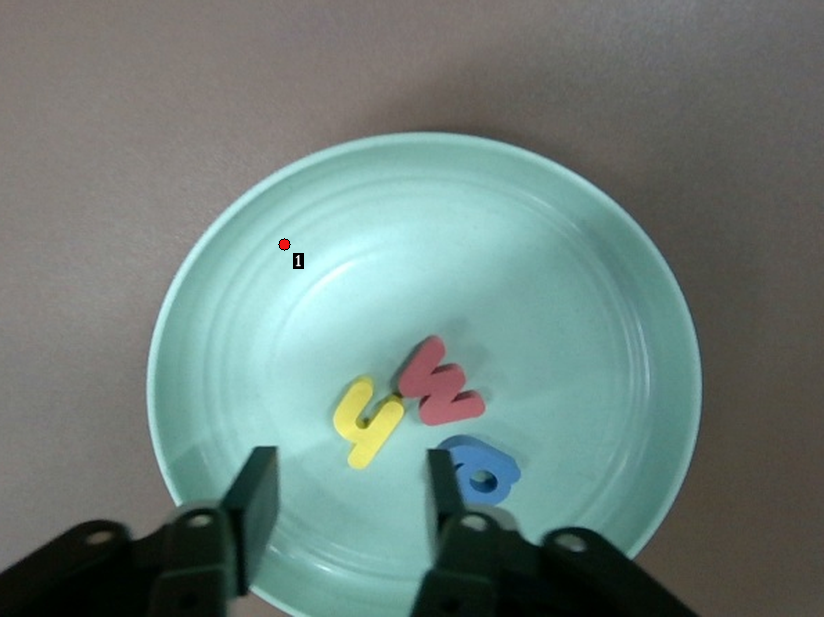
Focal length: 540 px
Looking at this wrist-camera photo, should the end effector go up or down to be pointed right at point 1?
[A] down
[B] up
B
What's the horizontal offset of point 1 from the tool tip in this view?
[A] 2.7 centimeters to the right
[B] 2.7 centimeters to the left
B
